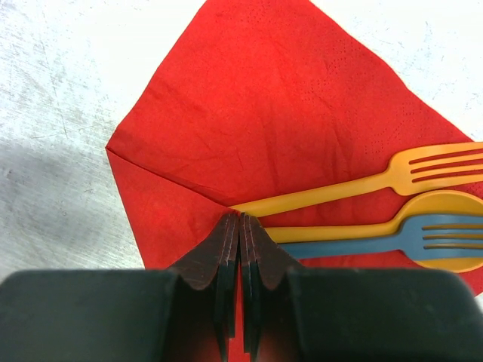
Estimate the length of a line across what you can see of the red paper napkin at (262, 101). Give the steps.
Actual span ≈ 14.4 cm
Edge pixels: (111, 165), (374, 55)
Span in the image = sqrt((374 - 111)^2 + (165 - 55)^2) = 285 px
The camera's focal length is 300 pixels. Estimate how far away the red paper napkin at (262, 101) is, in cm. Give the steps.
Distance from the camera = focal length * actual span / span in the image = 300 * 14.4 / 285 = 15.2 cm
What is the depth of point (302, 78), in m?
0.145
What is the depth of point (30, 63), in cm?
15.2
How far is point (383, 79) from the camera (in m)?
0.143
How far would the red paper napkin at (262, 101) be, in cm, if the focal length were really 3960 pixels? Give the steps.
Distance from the camera = focal length * actual span / span in the image = 3960 * 14.4 / 285 = 200.1 cm
